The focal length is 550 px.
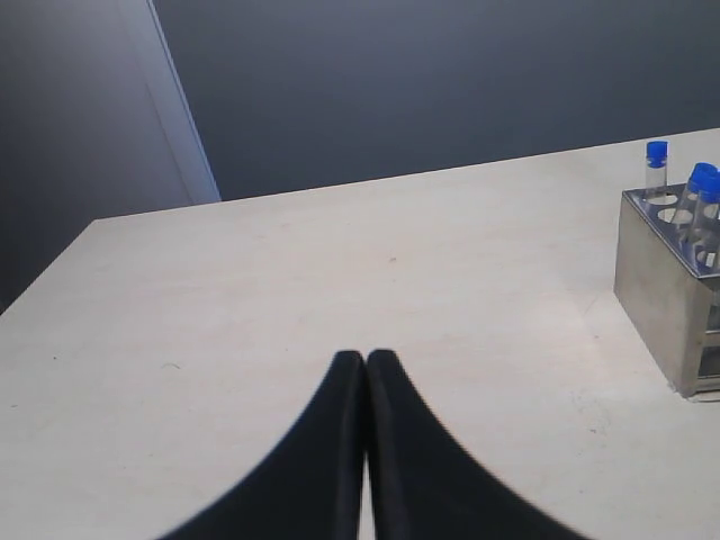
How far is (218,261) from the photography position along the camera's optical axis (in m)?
0.609

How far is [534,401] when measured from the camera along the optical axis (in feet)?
1.194

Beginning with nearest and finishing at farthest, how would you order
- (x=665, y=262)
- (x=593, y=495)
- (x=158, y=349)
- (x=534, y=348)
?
1. (x=593, y=495)
2. (x=665, y=262)
3. (x=534, y=348)
4. (x=158, y=349)

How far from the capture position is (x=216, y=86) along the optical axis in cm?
96.0

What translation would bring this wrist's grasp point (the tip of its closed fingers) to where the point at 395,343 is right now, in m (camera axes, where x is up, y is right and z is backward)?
(-0.046, 0.028, -0.318)

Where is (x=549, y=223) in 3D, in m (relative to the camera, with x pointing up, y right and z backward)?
(0.022, 0.193, -0.558)

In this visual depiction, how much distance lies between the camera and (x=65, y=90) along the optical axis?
961 millimetres

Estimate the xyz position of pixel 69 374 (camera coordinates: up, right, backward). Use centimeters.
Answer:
(-11.0, -24.7, -47.8)

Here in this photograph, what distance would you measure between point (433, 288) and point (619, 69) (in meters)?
0.672

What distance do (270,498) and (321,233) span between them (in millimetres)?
561

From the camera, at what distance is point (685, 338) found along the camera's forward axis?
332 millimetres

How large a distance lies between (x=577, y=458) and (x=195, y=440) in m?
0.248

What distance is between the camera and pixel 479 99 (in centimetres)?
97.4

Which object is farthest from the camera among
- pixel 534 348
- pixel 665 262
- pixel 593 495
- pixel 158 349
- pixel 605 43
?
pixel 605 43

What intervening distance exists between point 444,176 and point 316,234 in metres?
0.190

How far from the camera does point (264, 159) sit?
3.381 ft

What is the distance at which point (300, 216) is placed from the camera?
0.670 m

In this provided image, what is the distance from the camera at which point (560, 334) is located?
415 millimetres

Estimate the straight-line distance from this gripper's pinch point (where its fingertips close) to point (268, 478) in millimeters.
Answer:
51

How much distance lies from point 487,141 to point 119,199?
695 mm

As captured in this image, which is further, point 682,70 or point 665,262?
point 682,70

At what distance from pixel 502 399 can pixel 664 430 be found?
9.4cm

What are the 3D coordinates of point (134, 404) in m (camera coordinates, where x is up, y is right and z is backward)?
(-0.123, -0.172, -0.429)

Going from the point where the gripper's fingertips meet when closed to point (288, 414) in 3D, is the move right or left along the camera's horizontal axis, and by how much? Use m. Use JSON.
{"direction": "left", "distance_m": 0.051}

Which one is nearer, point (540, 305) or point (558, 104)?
point (540, 305)

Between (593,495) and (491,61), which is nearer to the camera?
(593,495)

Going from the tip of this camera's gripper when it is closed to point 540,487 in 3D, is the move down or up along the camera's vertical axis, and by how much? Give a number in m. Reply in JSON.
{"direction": "down", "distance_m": 0.103}
